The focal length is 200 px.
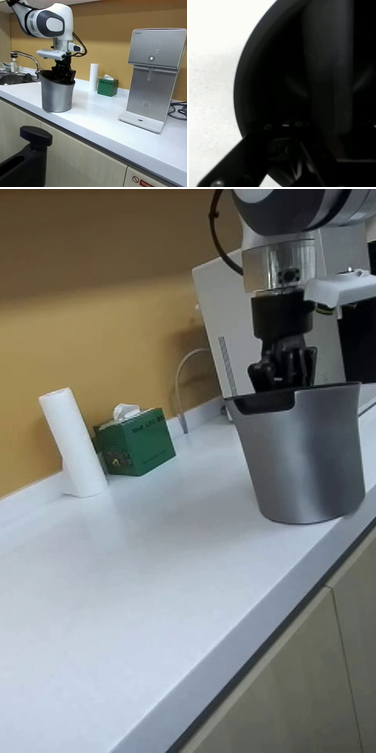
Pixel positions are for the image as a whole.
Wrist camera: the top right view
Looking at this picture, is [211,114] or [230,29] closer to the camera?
[230,29]

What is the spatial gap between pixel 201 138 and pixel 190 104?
0.060 metres

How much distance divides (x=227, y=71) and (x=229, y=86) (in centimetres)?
2.1

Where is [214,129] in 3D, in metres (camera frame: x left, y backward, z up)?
(0.100, -0.306, -0.054)

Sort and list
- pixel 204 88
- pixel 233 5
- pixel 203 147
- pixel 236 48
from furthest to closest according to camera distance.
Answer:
pixel 203 147 → pixel 204 88 → pixel 236 48 → pixel 233 5

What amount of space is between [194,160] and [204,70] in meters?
0.160

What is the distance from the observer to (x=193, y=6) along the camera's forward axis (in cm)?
22.9

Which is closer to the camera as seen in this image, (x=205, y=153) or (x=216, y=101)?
(x=216, y=101)

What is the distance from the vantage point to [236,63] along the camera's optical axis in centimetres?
25.9

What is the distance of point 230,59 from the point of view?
25.6cm

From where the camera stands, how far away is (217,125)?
0.993ft

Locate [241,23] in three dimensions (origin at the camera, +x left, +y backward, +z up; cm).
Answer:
(4.7, -23.6, 8.1)

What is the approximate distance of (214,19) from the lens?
235 millimetres

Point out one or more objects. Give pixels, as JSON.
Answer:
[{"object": "dark upright divider", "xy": [329, 63]}]

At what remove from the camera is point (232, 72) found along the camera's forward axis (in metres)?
0.265

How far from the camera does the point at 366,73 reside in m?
0.240

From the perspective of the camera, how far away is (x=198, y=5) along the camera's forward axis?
0.229m

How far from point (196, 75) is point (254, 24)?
10.2 cm
